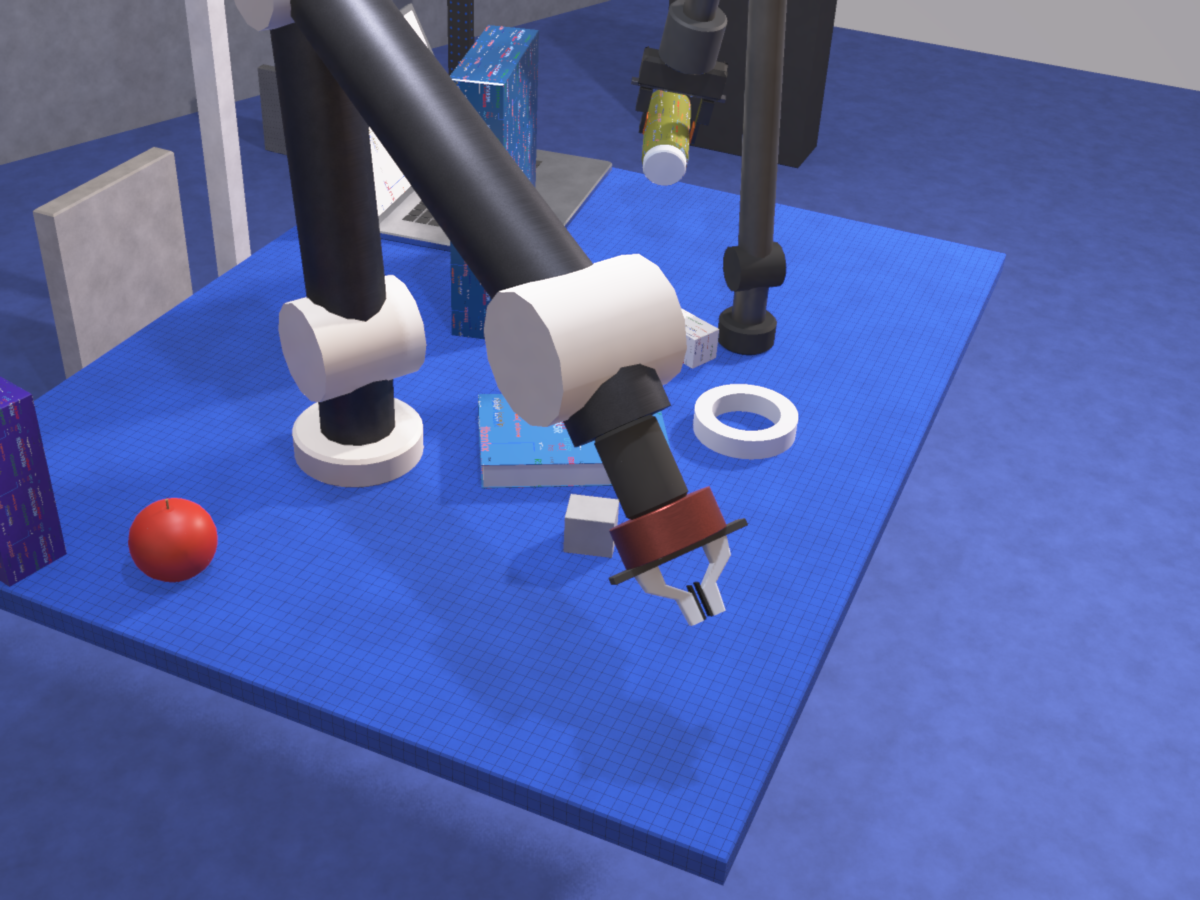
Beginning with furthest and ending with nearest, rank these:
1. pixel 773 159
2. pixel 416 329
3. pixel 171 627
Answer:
pixel 773 159 → pixel 416 329 → pixel 171 627

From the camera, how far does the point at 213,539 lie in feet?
4.198

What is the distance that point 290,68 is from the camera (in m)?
1.234

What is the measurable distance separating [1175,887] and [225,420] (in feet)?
5.381

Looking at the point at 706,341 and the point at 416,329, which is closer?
the point at 416,329

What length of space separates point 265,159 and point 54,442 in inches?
119.75

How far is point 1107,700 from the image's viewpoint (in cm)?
253.6

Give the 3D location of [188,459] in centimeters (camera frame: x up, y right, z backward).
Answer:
(-1.0, -42.6, -145.2)

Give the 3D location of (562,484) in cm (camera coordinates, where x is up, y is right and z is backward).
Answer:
(-3.6, -3.9, -144.3)

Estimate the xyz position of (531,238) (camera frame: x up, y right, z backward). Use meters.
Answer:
(0.155, -0.050, -1.025)

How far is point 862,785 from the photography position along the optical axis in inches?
92.21

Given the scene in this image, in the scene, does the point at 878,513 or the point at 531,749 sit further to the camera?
the point at 878,513

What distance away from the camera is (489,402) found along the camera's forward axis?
1.514m

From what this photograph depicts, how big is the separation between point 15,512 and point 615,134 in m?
3.603

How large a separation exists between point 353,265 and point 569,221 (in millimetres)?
664

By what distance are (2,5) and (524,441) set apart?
3289 mm

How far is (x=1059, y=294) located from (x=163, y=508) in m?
3.093

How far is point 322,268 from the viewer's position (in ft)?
4.337

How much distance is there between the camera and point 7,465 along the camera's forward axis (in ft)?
4.013

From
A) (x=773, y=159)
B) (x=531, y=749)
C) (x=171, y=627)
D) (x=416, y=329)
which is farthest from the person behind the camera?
(x=773, y=159)

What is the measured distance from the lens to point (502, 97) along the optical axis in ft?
4.943

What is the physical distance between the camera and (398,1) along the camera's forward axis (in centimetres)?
503.5
